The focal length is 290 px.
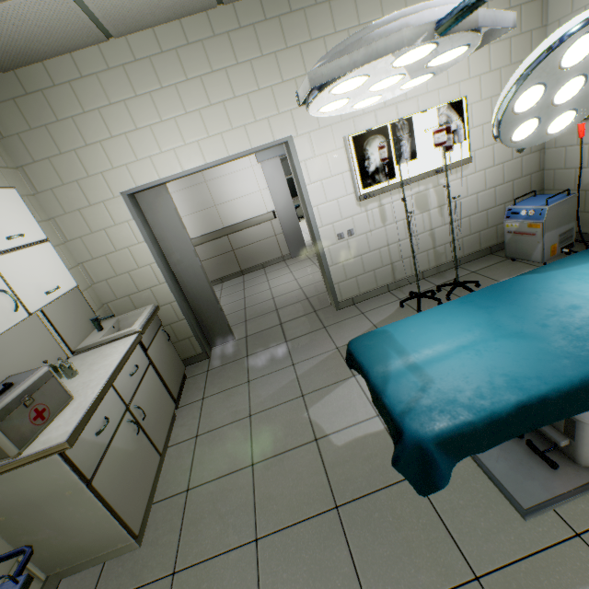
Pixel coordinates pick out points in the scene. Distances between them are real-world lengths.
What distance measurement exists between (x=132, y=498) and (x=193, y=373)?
1733 millimetres

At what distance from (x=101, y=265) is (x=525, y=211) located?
15.3ft

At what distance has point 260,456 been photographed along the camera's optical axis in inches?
87.0

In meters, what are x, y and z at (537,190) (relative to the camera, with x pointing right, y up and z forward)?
(3.16, 1.35, 3.82)

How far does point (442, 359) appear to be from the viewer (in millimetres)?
1301

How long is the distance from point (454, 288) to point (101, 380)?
3.43m

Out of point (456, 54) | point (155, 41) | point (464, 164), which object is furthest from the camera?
point (464, 164)

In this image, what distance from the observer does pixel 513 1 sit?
3.04 meters

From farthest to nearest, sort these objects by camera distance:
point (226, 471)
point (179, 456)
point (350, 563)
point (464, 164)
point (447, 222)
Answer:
1. point (447, 222)
2. point (464, 164)
3. point (179, 456)
4. point (226, 471)
5. point (350, 563)

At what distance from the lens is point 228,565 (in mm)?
1638

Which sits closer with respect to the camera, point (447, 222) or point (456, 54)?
point (456, 54)

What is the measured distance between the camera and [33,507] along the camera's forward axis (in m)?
1.61

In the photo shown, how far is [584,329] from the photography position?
1.21 metres

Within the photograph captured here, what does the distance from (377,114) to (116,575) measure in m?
4.36

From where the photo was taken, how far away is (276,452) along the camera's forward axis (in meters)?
2.21

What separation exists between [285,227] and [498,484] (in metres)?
5.68

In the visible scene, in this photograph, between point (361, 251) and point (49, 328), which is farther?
point (361, 251)

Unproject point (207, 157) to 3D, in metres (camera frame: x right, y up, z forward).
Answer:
(-0.90, 1.41, 3.04)

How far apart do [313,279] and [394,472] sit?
365cm

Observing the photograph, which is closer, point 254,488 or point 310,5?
point 254,488

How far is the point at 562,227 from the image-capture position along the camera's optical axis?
125 inches

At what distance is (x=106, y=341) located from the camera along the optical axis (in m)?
2.65

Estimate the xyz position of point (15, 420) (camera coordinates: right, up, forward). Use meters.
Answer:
(-1.45, -0.65, 1.53)
